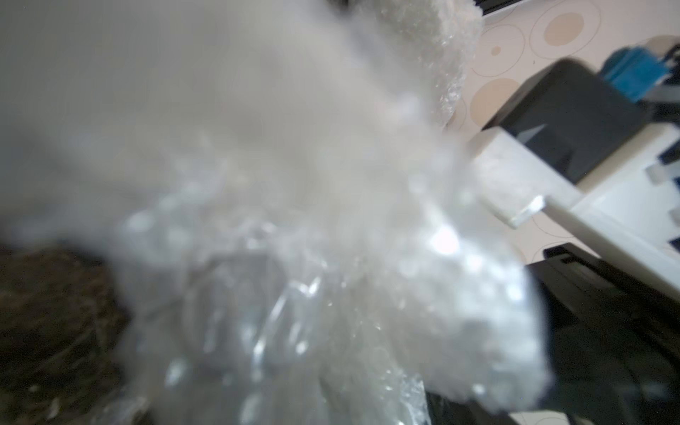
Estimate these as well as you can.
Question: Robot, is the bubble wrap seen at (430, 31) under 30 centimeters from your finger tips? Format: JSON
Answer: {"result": true}

